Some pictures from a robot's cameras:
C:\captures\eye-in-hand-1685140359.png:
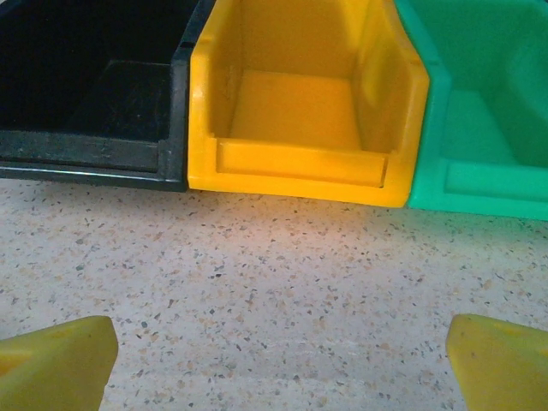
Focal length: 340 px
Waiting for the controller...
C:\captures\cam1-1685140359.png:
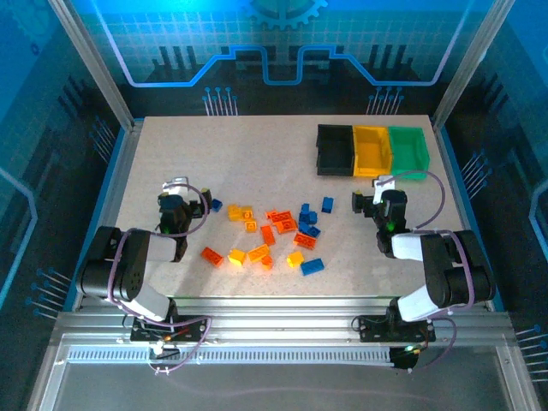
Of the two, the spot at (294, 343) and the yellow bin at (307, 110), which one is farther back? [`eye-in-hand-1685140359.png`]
the yellow bin at (307, 110)
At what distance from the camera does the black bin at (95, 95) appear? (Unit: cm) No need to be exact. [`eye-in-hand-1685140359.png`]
about 27 centimetres
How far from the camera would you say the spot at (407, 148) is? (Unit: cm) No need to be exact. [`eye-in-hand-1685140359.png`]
about 17 centimetres
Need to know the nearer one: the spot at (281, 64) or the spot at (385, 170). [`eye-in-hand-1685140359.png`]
the spot at (385, 170)
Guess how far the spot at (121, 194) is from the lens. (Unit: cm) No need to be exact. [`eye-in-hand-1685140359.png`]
about 21 centimetres
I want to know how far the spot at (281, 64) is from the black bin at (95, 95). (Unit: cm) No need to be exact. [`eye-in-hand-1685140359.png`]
about 16 centimetres
